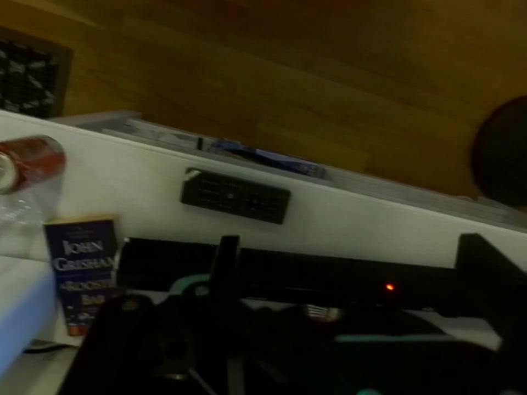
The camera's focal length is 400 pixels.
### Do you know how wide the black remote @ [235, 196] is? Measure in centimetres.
5.6 cm.

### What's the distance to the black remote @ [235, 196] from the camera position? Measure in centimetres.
61.1 cm.

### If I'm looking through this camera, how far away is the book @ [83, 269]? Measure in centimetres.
62.2 cm.

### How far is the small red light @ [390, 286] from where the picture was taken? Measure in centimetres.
59.0 cm.

